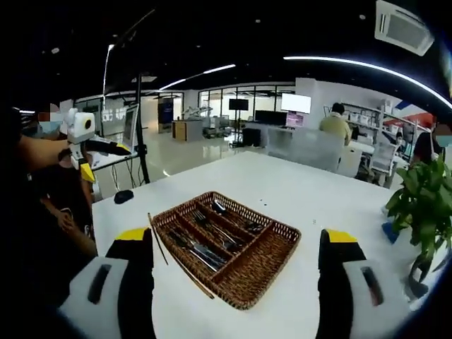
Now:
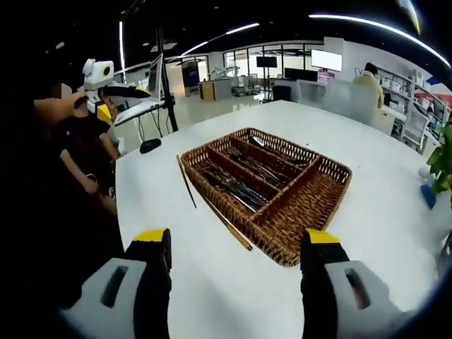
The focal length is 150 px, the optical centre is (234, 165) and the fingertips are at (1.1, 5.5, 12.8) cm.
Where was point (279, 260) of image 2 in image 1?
[234, 305]
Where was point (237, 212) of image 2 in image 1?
[200, 272]
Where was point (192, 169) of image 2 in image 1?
[162, 231]
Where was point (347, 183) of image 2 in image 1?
[296, 243]
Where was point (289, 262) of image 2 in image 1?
[242, 307]
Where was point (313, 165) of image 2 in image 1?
[265, 231]
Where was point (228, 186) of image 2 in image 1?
[193, 248]
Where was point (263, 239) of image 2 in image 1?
[220, 292]
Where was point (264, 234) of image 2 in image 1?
[220, 290]
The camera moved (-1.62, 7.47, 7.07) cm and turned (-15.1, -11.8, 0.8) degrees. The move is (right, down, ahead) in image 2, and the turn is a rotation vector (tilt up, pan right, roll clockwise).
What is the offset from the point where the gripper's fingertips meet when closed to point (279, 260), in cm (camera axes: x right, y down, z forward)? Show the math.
Same point in image 1: (234, 305)
Lens distortion: too large to triangulate
Depth by eye ~ 17.7 cm
Right of the camera ~ 6.5 cm
Down from the camera ~ 13.8 cm
Offset = (right, down, depth) - fingertips = (6.5, 13.8, 17.7) - (1.1, 5.5, 12.8) = (5.4, 8.3, 4.9) cm
Between the fingers? no
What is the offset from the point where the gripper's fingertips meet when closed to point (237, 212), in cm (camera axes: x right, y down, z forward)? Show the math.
Same point in image 1: (200, 272)
Lens distortion: too large to triangulate
Depth by eye ~ 21.9 cm
Right of the camera ~ 0.5 cm
Down from the camera ~ 7.2 cm
Offset = (right, down, depth) - fingertips = (0.5, 7.2, 21.9) - (1.1, 5.5, 12.8) = (-0.6, 1.7, 9.1) cm
Between the fingers? no
